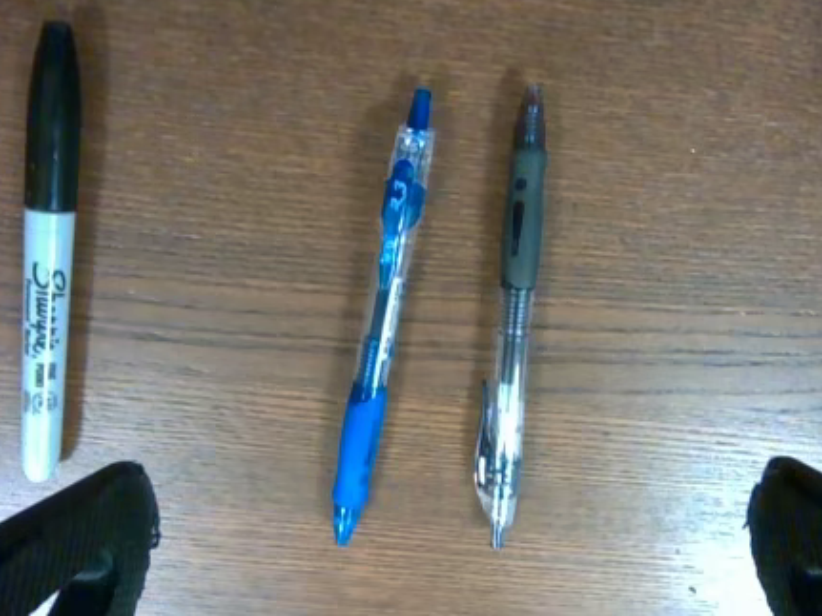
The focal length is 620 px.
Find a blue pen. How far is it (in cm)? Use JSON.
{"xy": [414, 138], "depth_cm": 17.0}
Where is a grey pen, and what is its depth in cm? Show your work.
Location: (500, 433)
Edges: (491, 544), (531, 86)
Span in pixels = sqrt((531 - 491)^2 + (544 - 86)^2) = 460 px
True span: about 14.4 cm
Depth = focal length * true span / span in pixels = 620 * 14.4 / 460 = 19.4 cm
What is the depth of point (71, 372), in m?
0.19
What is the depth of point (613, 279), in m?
0.19
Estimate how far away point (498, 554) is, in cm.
21.1
